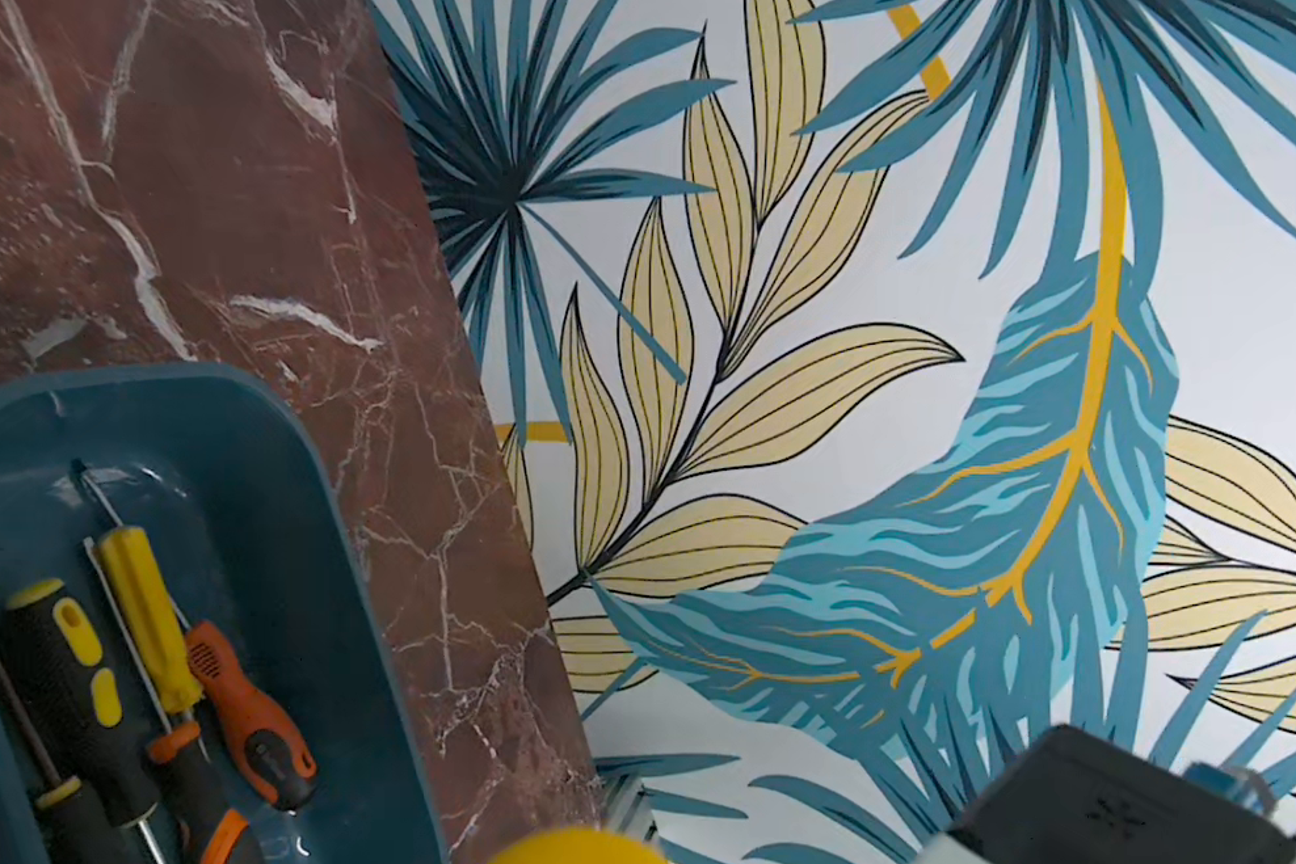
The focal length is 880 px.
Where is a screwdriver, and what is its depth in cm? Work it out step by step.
Pixel: (270, 755)
Edges: (90, 542), (299, 807)
Size in the image = sqrt((299 - 90)^2 + (807 - 542)^2) = 337 px
Real size ≈ 12.8 cm
Distance = focal length * real size / size in the image = 880 * 12.8 / 337 = 33.4 cm
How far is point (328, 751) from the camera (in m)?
0.382
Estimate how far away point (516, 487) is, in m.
0.757
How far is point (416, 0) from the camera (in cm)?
73.5
